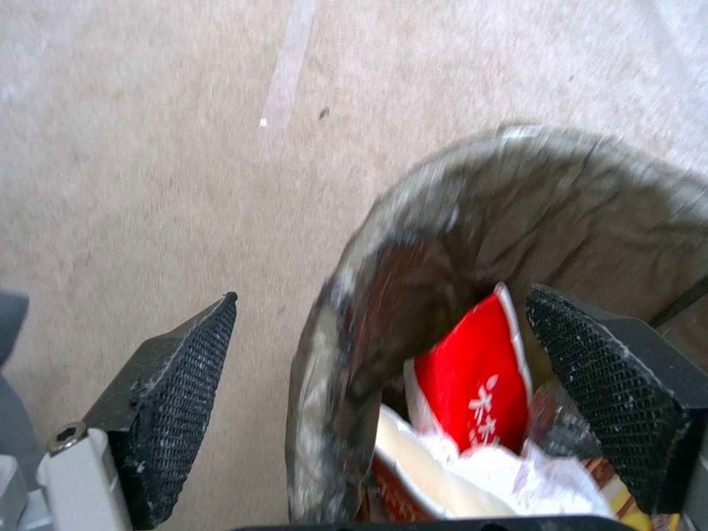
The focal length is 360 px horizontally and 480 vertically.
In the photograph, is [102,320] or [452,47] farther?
[452,47]

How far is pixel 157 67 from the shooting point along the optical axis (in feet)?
2.06

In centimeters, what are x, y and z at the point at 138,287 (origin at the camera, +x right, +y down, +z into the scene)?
(-28.7, 2.1, 47.7)

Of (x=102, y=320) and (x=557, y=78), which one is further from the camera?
(x=557, y=78)

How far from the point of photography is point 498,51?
68.7cm

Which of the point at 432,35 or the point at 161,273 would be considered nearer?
the point at 161,273

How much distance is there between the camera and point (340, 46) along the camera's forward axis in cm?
67.3

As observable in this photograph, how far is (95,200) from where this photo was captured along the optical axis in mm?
520

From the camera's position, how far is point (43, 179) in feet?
1.74

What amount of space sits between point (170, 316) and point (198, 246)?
0.265ft

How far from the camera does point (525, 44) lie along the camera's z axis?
2.313 feet

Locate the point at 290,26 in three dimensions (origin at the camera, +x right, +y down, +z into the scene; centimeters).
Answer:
(-12.0, -34.8, 68.9)

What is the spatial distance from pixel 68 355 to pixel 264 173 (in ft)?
1.01

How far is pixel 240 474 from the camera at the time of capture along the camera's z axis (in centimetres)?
39.1

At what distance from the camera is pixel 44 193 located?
0.52 meters

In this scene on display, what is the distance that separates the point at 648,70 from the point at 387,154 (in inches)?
22.06

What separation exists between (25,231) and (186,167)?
228 millimetres
